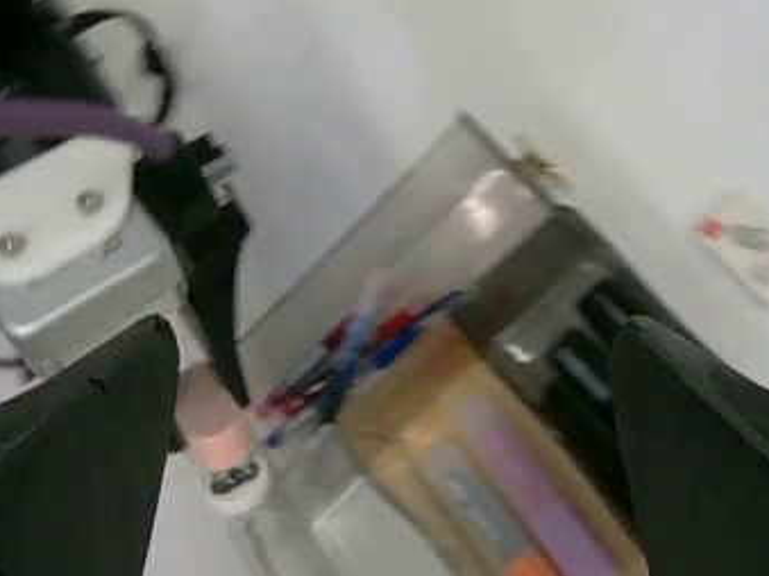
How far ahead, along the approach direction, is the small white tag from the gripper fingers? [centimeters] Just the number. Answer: 18.7
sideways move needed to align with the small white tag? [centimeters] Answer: right: 17.3
